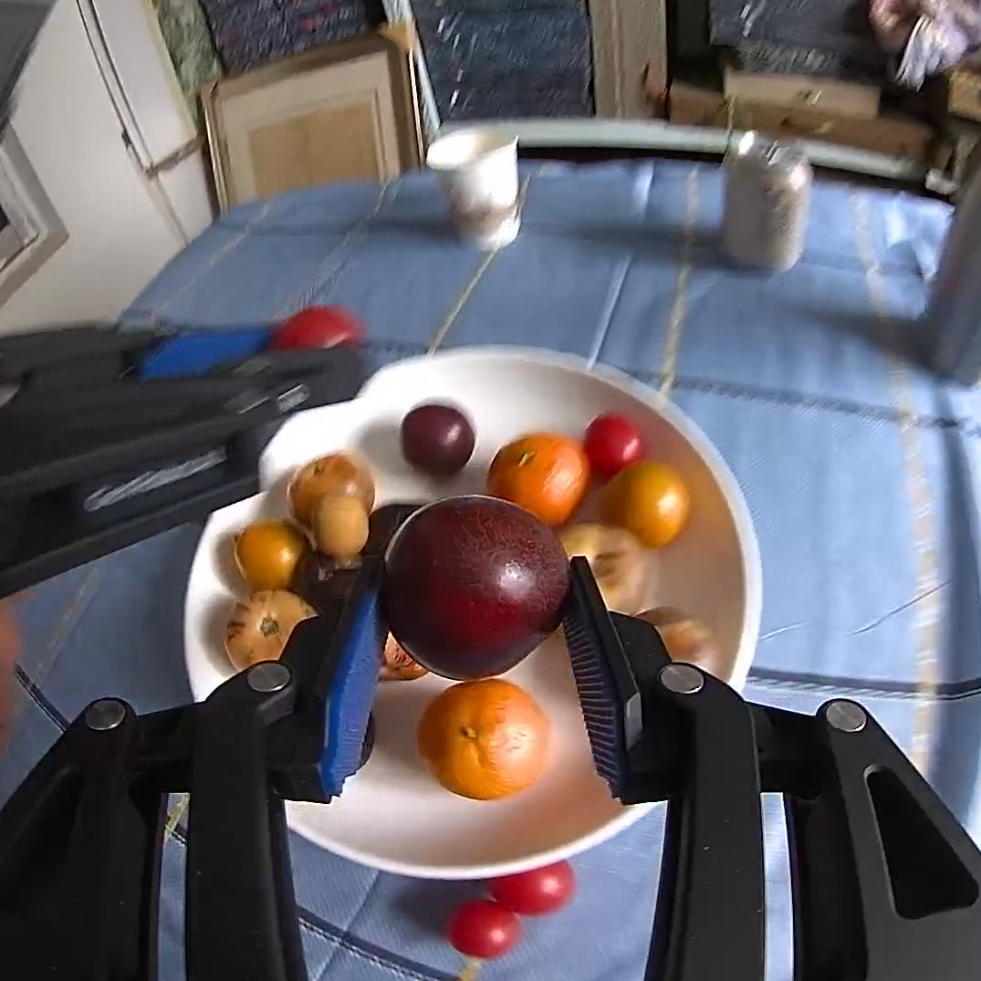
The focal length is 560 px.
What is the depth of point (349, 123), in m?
1.16
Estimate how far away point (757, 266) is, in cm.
36.5
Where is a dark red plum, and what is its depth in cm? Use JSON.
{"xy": [475, 599], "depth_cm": 10.1}
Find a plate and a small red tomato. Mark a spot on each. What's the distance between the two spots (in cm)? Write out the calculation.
Plate: pixel (740, 539), depth ≈ 20.8 cm
Small red tomato: pixel (614, 443), depth ≈ 25.3 cm
Gap in the image plane ≈ 5.8 cm
Depth gap = 25.3 − 20.8 = 4.5 cm
Total distance = √(gap in the image plane² + depth gap²) = √(5.8² + 4.5²) = 7.3 cm
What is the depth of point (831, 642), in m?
0.20
